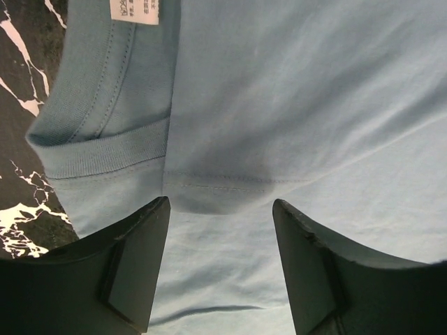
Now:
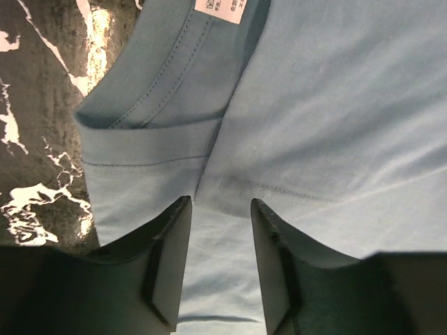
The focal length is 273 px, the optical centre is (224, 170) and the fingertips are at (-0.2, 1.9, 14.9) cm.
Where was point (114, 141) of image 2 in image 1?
[72, 154]
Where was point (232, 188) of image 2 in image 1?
[195, 184]
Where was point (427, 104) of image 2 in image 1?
[377, 67]
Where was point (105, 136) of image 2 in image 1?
[62, 151]
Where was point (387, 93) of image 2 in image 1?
[333, 63]
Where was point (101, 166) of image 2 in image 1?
[65, 179]
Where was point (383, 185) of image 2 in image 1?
[350, 158]
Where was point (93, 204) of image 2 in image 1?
[69, 216]
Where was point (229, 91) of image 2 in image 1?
[169, 89]
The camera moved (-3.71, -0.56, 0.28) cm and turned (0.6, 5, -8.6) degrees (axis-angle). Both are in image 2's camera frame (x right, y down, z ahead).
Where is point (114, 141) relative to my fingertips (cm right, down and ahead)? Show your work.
In image 1: (72, 154)
Lens distortion: small
Corrected for the turn = (72, 154) rotated by (-0.6, -5, 8.6) degrees = (44, 130)
Parallax in x = 44 − 114 = -70 px
Pixels from centre = 44 − 224 = -180 px
Depth = (focal length × move right − pixels from centre × move ahead) / parallax = (273 × (-3.71) − (-180) × 0.28) / (-70) = (-1012.83 − (-50.4)) / (-70) = -962.43 / (-70) = 13.7 cm
Right of the camera = (x − centre x) × depth / focal length = (114 − 224) × 13.7 / 273 = -5.5 cm
Down from the camera = (y − centre y) × depth / focal length = (141 − 170) × 13.7 / 273 = -1.5 cm
Offset = (right, down, depth) − fingertips = (-5.5, -1.5, 13.7) − (-0.2, 1.9, 14.9) = (-5.3, -3.4, -1.2) cm
Between the fingers? no
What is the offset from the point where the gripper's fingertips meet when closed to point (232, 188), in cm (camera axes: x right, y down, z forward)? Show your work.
In image 1: (195, 184)
Lens distortion: small
Corrected for the turn = (195, 184) rotated by (-0.6, -5, 8.6) degrees = (169, 181)
Parallax in x = 169 − 232 = -63 px
Pixels from centre = 169 − 224 = -55 px
Depth = (focal length × move right − pixels from centre × move ahead) / parallax = (273 × (-3.71) − (-55) × 0.28) / (-63) = (-1012.83 − (-15.4)) / (-63) = -997.43 / (-63) = 15.8 cm
Right of the camera = (x − centre x) × depth / focal length = (232 − 224) × 15.8 / 273 = 0.5 cm
Down from the camera = (y − centre y) × depth / focal length = (188 − 170) × 15.8 / 273 = 1.0 cm
Offset = (right, down, depth) − fingertips = (0.5, 1.0, 15.8) − (-0.2, 1.9, 14.9) = (0.7, -0.9, 0.9) cm
Between the fingers? maybe
